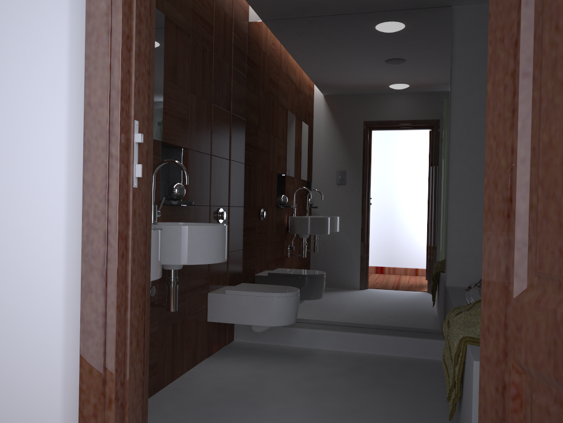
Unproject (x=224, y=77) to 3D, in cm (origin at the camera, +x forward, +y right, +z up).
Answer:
(335, -37, 88)

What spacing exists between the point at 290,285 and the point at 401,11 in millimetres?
2049

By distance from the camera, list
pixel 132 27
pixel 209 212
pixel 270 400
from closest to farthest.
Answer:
pixel 132 27 → pixel 270 400 → pixel 209 212

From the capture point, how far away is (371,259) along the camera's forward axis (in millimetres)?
3524

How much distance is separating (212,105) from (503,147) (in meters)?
2.58

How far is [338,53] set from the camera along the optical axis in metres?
3.58

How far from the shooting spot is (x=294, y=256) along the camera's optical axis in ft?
12.0

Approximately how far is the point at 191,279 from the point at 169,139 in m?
0.82

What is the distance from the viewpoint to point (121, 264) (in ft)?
3.36

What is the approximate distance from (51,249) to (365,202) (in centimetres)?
266

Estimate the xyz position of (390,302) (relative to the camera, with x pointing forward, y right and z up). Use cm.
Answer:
(349, 75, -62)

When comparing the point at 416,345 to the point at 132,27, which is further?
the point at 416,345

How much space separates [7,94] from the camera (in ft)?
3.72

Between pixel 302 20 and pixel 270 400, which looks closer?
pixel 270 400

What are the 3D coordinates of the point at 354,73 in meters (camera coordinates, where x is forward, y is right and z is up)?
(3.55, 0.51, 0.97)

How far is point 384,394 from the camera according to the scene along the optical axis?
2620 mm

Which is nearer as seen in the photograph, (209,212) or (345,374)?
(345,374)

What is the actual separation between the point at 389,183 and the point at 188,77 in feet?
4.98

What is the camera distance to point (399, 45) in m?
3.47

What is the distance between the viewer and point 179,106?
9.03ft

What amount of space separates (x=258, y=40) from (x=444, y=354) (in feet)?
8.37

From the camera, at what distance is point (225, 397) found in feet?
8.33

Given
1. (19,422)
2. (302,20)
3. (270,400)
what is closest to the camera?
(19,422)
